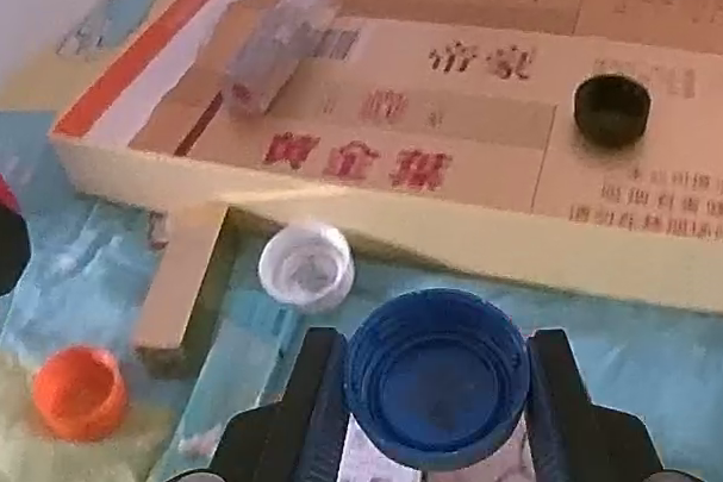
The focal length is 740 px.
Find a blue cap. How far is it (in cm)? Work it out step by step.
Location: (438, 377)
Opposite edges: (438, 288), (438, 473)
Span in the image = 473 - 288 = 185 px
Physical span ≈ 3.1 cm
Distance from the camera = focal length · physical span / span in the image = 740 · 3.1 / 185 = 12.4 cm
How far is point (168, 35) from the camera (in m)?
0.333
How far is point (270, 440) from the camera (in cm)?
8.8
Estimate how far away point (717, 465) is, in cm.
18.3
